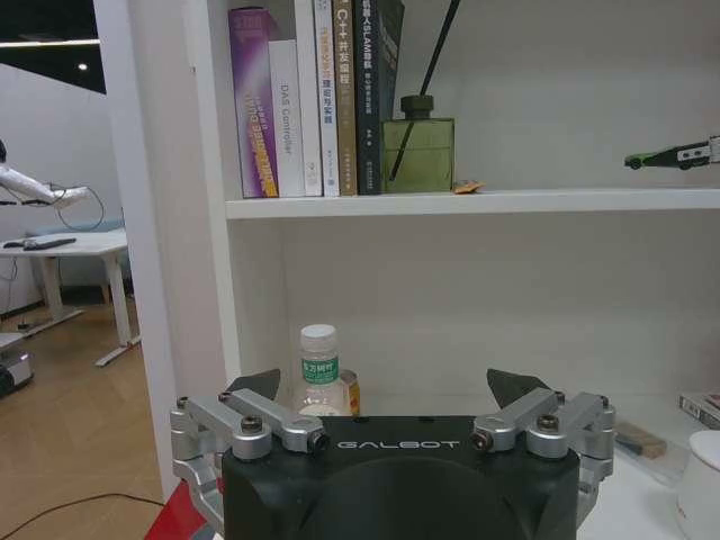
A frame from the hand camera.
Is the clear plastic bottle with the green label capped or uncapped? It is capped.
I'm checking: the surface at <594, 197> further than 0.2 m from the camera? Yep
Quick one: depth of the small bottle located at <321, 372>? Answer in m. Just the number. 0.485
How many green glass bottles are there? There is one green glass bottle.
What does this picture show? A black and silver gripper faces a white shelving unit holding books, bottles and other items, with a white table and part of a robot arm in the room to the left.
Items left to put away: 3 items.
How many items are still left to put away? There are 3 items left to put away.
